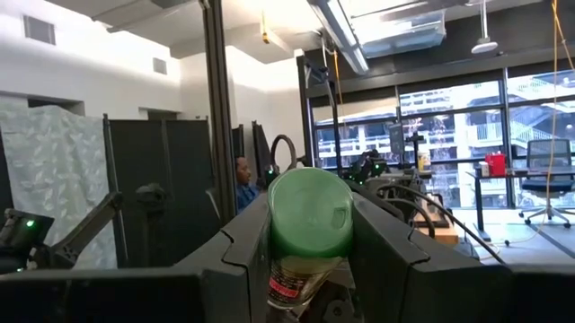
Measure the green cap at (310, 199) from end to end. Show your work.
Actual span: about 2.9 cm
Opposite edges: (310, 168), (310, 257)
Span in pixels = 257 - 168 = 89 px
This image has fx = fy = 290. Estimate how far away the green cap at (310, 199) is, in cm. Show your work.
Distance = focal length * actual span / span in pixels = 290 * 2.9 / 89 = 9.4 cm
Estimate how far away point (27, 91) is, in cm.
286.6
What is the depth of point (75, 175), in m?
2.166
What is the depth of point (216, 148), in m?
0.632
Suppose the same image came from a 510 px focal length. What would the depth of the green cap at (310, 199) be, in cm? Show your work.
Distance = focal length * actual span / span in pixels = 510 * 2.9 / 89 = 16.6 cm
